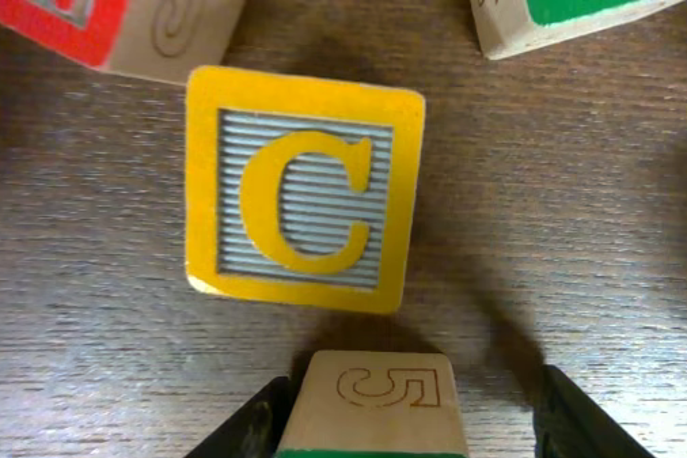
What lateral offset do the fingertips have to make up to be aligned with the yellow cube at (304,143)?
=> It's 1.2 cm left.
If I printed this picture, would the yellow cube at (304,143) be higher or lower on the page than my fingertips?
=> In the picture, the yellow cube at (304,143) appears higher than the fingertips.
